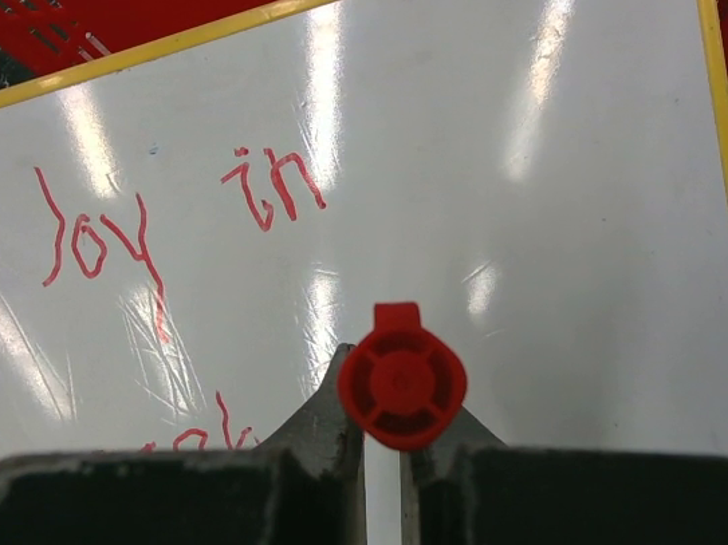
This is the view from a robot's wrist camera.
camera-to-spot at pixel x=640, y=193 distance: 183 millimeters
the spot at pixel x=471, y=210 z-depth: 199 millimeters
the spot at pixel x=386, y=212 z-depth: 206 millimeters
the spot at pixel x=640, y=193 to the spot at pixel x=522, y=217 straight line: 42 millimeters
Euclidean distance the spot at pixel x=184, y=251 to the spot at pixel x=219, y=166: 38 millimeters
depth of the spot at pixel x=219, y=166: 215 millimeters
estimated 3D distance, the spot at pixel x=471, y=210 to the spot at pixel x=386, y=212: 33 millimeters
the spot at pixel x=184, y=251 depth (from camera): 222 millimeters
